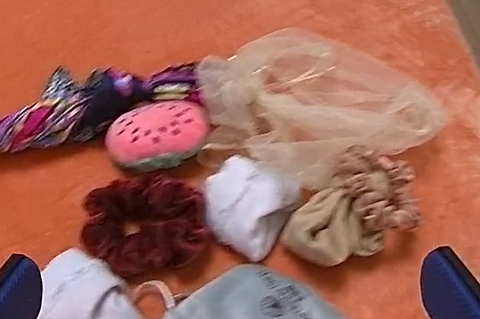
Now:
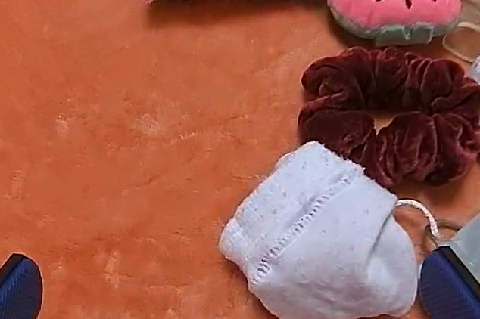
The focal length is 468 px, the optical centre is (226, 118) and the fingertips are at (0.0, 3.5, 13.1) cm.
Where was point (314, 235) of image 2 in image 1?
[63, 305]
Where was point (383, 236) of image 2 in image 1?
[106, 305]
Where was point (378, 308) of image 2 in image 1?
out of view
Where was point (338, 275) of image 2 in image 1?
out of view
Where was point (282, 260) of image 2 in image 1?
out of view
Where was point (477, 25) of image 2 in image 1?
[220, 144]
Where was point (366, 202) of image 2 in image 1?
[96, 284]
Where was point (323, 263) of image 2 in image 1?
out of view
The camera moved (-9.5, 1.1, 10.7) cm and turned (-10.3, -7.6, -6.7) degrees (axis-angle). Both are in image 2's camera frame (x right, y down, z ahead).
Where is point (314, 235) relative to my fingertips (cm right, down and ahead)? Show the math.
In image 1: (63, 305)
Lens distortion: too large to triangulate
Depth ≈ 14.8 cm
Right of the camera ≈ 2.9 cm
Down from the camera ≈ 3.8 cm
Offset = (right, down, depth) - fingertips = (2.9, 3.8, 14.8) - (0.0, 3.5, 13.1) = (2.9, 0.3, 1.7) cm
Between the fingers? no
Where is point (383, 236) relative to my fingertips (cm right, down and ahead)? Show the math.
In image 1: (106, 305)
Lens distortion: too large to triangulate
Depth ≈ 14.8 cm
Right of the camera ≈ 5.3 cm
Down from the camera ≈ 4.0 cm
Offset = (right, down, depth) - fingertips = (5.3, 4.0, 14.8) - (0.0, 3.5, 13.1) = (5.3, 0.5, 1.7) cm
Between the fingers? no
